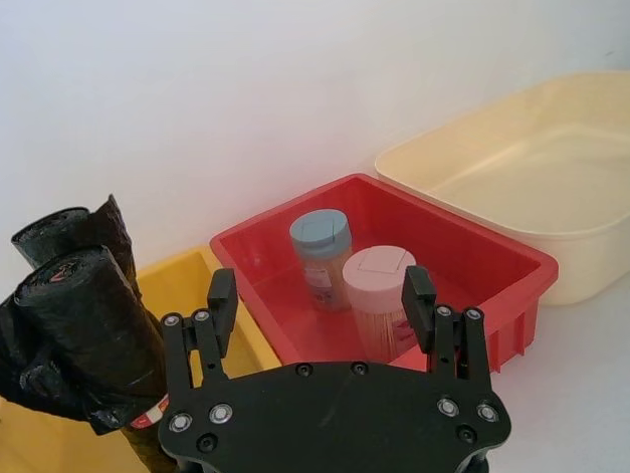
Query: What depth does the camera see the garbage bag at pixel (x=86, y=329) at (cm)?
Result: 18.9 cm
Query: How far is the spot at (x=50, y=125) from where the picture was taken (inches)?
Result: 13.6 in
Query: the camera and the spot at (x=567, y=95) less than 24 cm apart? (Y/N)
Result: N
